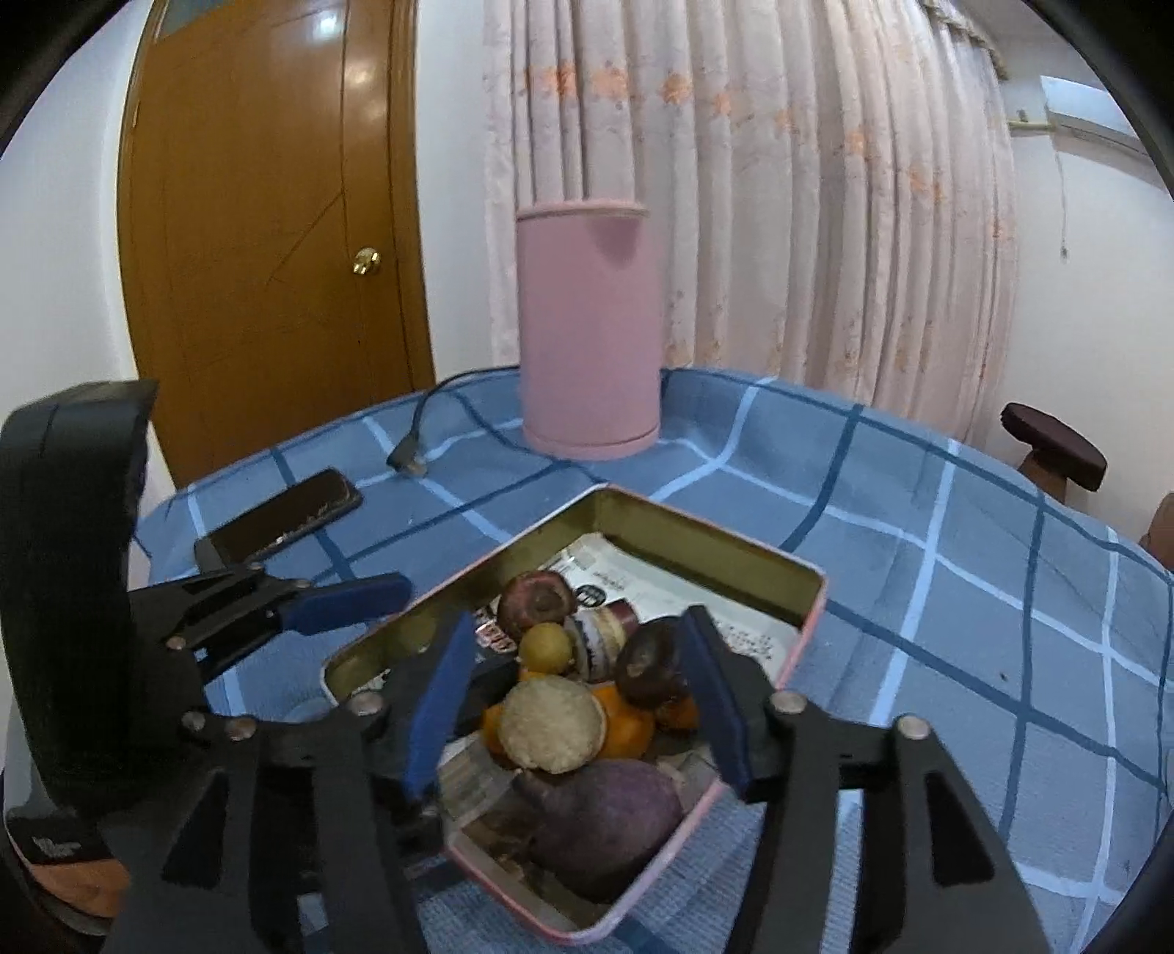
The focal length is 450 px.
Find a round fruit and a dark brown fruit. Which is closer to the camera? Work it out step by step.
Round fruit: at (544, 650), depth ≈ 18.6 cm
Dark brown fruit: at (536, 597), depth ≈ 21.8 cm
Compare the depths: 18.6 < 21.8
Closer to the camera: round fruit
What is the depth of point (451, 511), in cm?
33.5
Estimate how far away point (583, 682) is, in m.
0.19
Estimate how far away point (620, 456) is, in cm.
40.3
